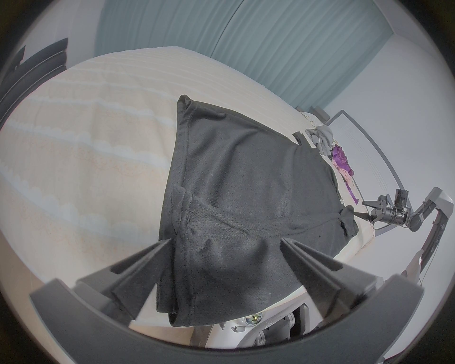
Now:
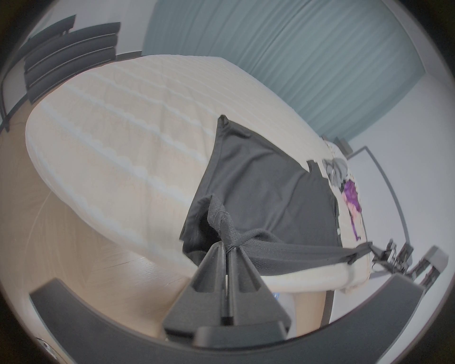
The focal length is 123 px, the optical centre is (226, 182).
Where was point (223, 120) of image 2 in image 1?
[184, 101]
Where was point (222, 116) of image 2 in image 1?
[182, 97]
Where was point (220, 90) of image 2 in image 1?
[177, 73]
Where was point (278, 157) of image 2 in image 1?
[265, 135]
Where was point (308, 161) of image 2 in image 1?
[294, 134]
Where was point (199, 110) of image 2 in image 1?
[150, 96]
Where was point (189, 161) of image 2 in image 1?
[139, 171]
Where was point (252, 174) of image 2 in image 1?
[240, 166]
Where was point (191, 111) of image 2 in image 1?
[139, 101]
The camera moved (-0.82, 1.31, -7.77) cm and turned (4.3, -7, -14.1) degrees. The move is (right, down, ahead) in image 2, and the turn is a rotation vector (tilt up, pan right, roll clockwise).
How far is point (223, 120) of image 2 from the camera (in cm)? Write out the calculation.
Match in image 1: (184, 101)
Lens distortion: too large to triangulate
Depth ~ 28.3 cm
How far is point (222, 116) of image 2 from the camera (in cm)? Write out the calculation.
Match in image 1: (182, 97)
Lens distortion: too large to triangulate
Depth ~ 29.1 cm
